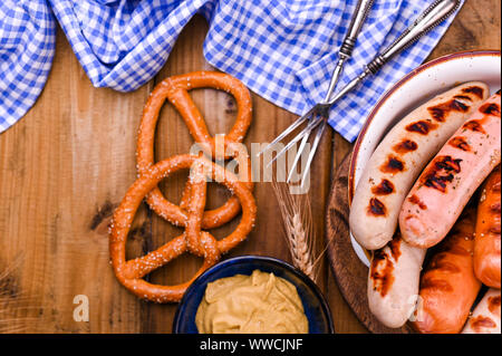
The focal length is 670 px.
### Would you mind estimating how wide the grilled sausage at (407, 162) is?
around 2.7 cm

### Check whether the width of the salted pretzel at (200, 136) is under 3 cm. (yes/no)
no

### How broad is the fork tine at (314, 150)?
around 0.3 cm

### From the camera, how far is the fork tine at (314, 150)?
around 46.7 cm

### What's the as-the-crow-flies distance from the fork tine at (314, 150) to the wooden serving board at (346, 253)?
around 7.5 cm

